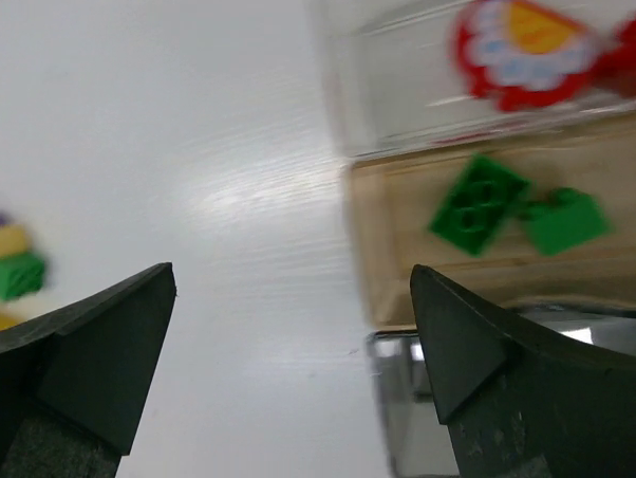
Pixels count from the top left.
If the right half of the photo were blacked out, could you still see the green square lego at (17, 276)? yes
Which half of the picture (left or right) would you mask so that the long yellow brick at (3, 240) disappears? left
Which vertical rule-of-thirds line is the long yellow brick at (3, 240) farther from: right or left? right
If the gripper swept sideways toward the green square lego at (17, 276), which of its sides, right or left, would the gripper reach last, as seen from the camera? left
